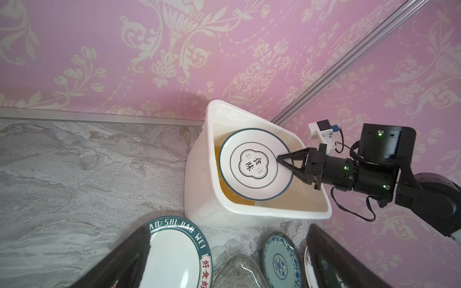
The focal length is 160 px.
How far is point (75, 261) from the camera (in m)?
0.244
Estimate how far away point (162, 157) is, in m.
0.412
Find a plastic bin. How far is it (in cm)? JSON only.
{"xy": [303, 202], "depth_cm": 43.9}
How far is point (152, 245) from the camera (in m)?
0.303
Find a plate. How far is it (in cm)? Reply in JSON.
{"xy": [258, 179], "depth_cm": 37.9}
